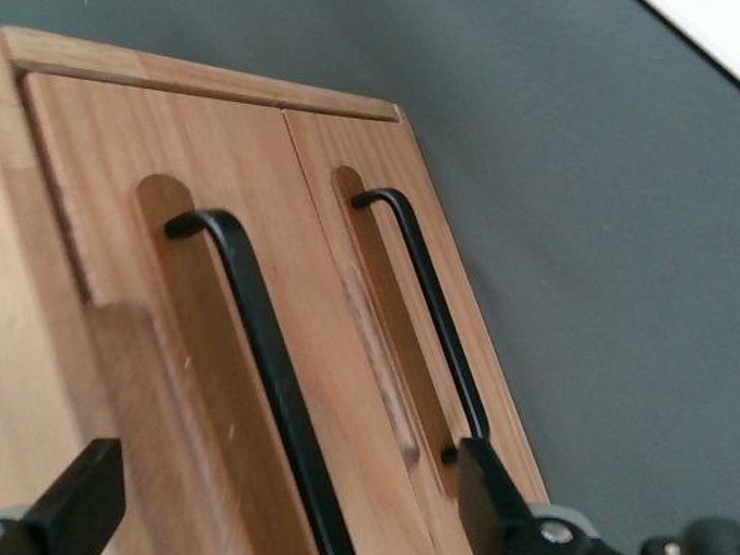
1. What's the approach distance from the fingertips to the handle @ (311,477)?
29 mm
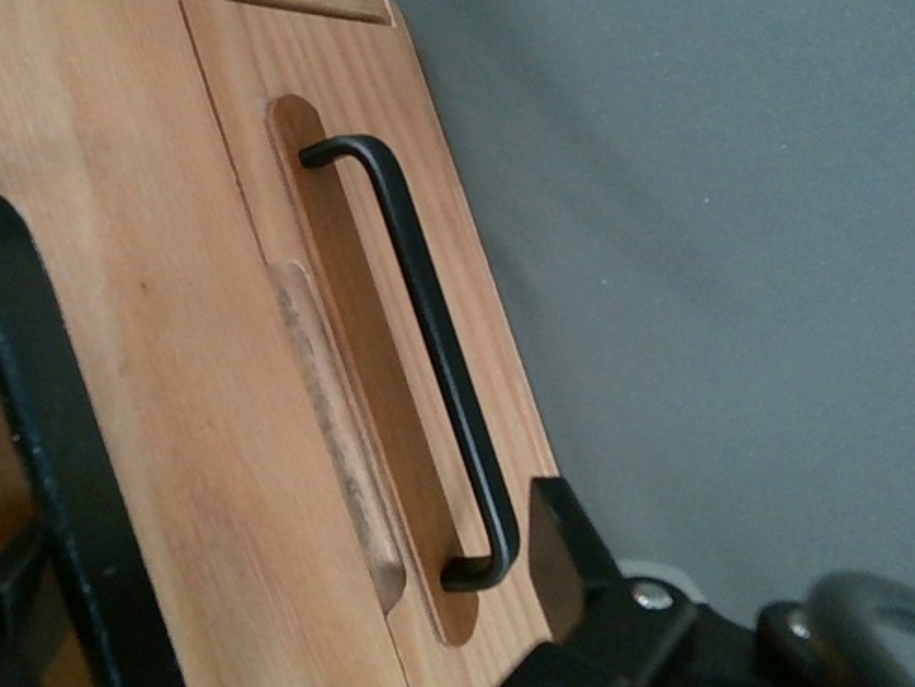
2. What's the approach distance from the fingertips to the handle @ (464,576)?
78 mm
